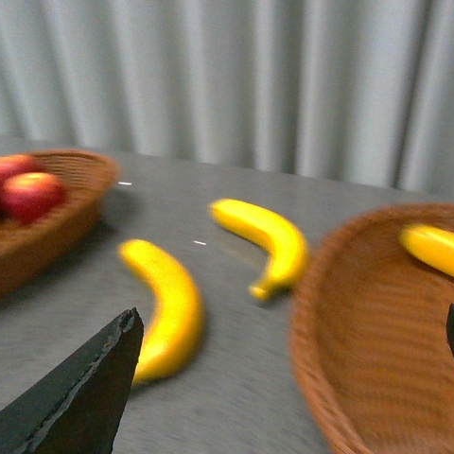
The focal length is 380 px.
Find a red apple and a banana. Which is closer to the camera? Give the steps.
Red apple: pixel (29, 194), depth ≈ 43.1 cm
Banana: pixel (172, 338), depth ≈ 28.7 cm
Comparison: 28.7 < 43.1
Closer: banana
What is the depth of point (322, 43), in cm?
54.2
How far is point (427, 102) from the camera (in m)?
0.534
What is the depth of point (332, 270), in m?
0.333
